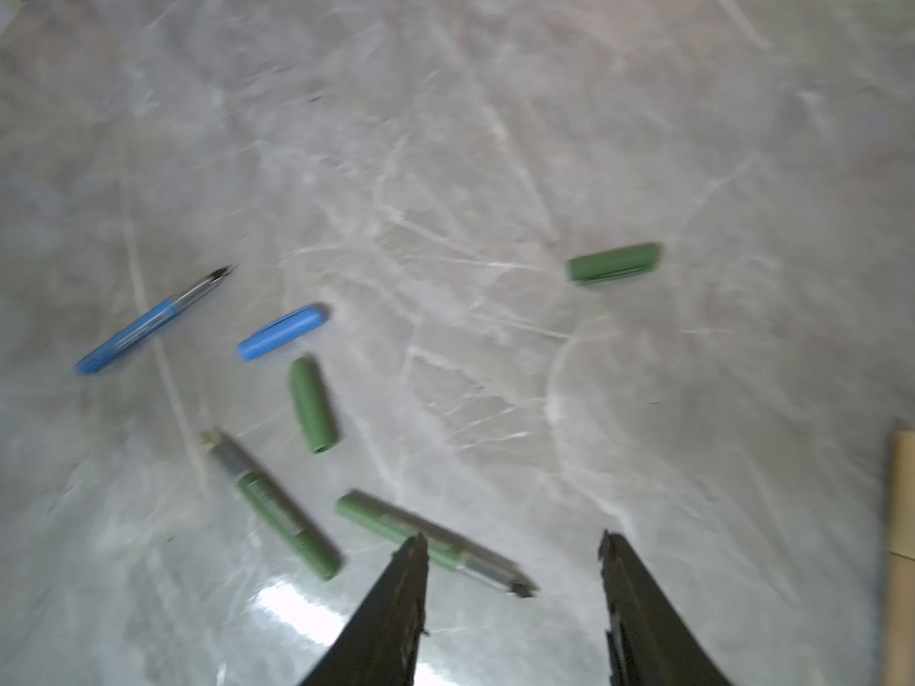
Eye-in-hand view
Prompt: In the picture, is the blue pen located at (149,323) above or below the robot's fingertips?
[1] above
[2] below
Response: [1] above

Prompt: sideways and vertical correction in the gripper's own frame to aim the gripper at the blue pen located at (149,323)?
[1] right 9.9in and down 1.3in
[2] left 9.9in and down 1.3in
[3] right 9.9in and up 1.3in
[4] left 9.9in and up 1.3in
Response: [2] left 9.9in and down 1.3in

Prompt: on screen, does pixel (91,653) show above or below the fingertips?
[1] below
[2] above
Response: [1] below

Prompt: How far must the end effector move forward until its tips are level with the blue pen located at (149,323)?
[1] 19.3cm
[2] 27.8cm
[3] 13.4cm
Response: [1] 19.3cm

